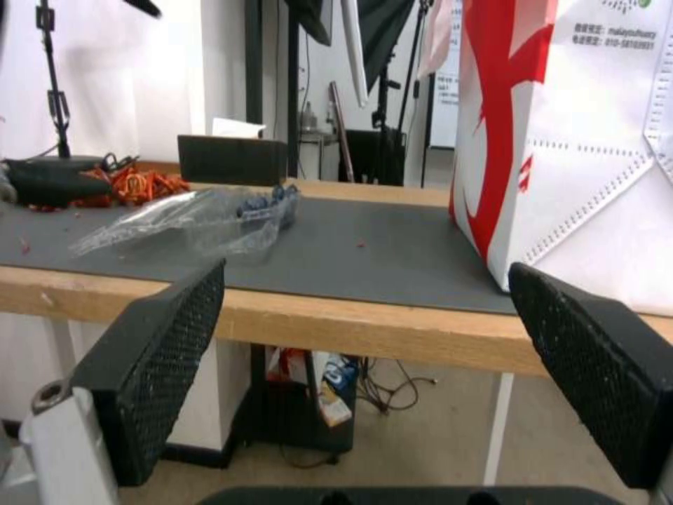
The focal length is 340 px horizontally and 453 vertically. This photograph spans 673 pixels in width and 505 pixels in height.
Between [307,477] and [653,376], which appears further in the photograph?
[307,477]

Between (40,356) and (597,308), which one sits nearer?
(597,308)

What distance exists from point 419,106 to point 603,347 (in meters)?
2.794

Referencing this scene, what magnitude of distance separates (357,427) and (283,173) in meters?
0.857

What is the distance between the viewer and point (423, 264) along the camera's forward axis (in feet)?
1.177

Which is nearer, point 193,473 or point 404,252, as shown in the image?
point 404,252

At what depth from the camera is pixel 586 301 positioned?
3.47 inches

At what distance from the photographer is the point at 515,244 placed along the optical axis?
280 millimetres

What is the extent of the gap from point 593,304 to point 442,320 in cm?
16.9

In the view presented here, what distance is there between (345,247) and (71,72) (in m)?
0.945

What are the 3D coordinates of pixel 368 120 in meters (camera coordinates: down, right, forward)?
(-0.836, 0.256, 2.809)

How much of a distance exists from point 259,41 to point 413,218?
68.7cm

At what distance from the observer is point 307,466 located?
1.156 meters

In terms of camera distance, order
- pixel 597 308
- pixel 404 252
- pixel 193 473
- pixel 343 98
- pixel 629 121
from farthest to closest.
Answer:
pixel 343 98 > pixel 193 473 > pixel 404 252 > pixel 629 121 > pixel 597 308

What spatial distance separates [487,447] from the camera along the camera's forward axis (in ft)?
2.980

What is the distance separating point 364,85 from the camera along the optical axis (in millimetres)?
1330

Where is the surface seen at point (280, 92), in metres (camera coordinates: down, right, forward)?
(-0.470, -0.222, 1.309)

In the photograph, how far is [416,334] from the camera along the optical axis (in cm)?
24.3

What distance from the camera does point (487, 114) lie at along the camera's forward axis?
1.086 feet

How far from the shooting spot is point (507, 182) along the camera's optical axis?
0.289 meters

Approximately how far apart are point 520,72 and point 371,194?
491 millimetres

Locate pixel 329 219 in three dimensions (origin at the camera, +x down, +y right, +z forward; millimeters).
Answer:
(-39, -11, 509)

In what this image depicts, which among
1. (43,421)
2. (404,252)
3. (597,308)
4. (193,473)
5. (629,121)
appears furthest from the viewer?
(193,473)
